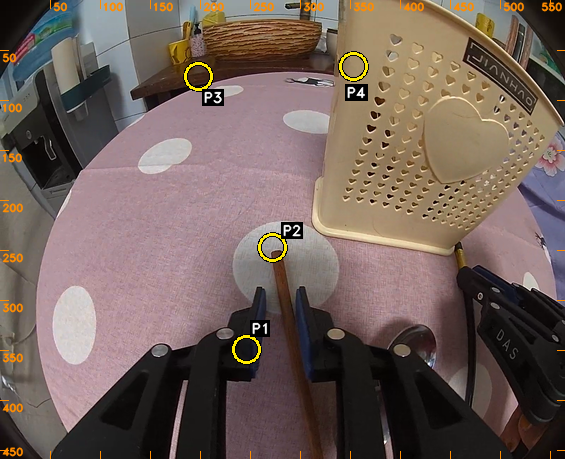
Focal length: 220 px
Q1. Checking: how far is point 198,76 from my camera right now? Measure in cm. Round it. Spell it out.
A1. forty-four centimetres

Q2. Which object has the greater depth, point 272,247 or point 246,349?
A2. point 272,247

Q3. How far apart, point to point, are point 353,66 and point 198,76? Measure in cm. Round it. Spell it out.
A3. fifty-nine centimetres

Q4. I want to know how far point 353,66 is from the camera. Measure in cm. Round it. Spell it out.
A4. six centimetres

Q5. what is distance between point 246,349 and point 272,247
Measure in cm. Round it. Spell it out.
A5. nine centimetres

